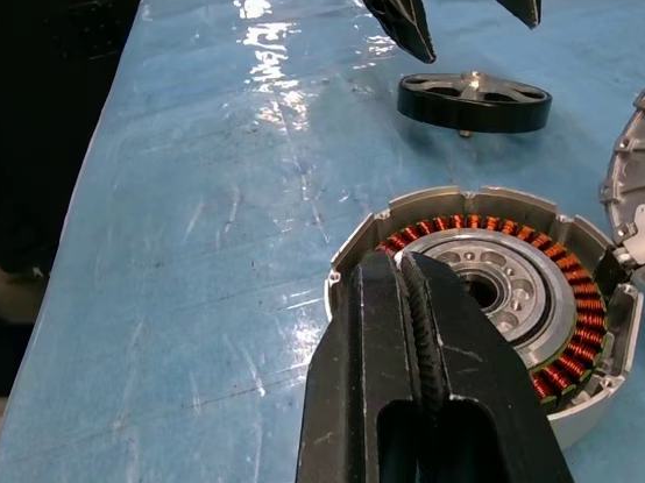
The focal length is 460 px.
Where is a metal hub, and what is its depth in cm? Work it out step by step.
Location: (525, 295)
Edge pixels: (450, 229), (567, 340)
Size in pixels = √((567 - 450)² + (340 - 229)²) = 161 px
True size ≈ 5.4 cm
Distance = focal length × true size / size in pixels = 460 × 5.4 / 161 = 15.4 cm
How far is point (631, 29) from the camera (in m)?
0.356
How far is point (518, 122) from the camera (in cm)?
22.9
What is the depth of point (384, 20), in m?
0.212
